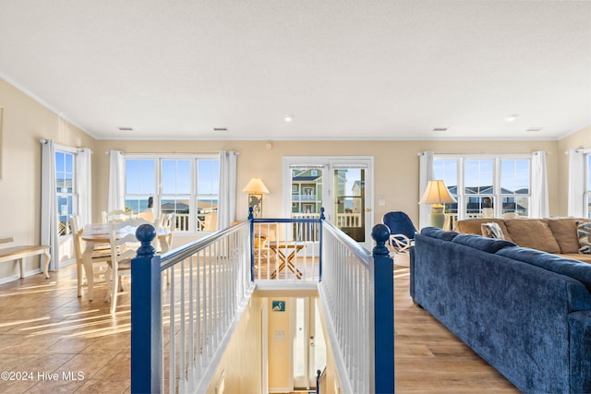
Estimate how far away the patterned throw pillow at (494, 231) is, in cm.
371.9
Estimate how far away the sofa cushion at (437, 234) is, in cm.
306.0
